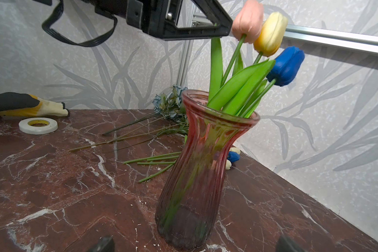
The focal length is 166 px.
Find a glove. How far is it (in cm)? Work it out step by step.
Position in the image: (14, 103)
Edge pixels: (16, 116), (17, 93)
Span in the image = √((17 − 16)² + (116 − 93)²) = 23 px
Physical span ≈ 5.7 cm
Distance from the camera = focal length × physical span ÷ span in the image = 166 × 5.7 ÷ 23 = 41.1 cm
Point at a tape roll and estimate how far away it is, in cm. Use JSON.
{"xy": [37, 125], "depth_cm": 42.9}
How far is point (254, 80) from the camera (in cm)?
19.4
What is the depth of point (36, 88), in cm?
53.9
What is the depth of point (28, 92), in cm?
53.1
